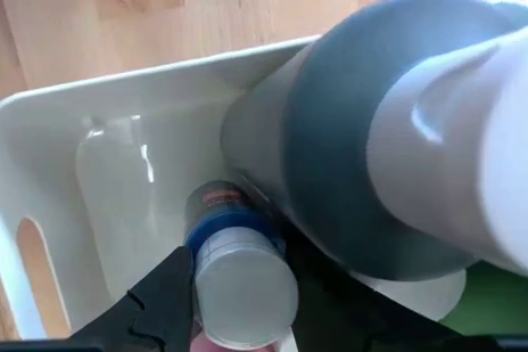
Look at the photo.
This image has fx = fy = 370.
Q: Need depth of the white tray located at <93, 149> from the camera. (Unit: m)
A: 0.192
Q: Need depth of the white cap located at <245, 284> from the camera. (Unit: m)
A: 0.089
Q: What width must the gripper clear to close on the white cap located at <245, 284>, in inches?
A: 0.9
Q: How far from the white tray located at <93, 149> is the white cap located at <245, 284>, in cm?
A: 13.2
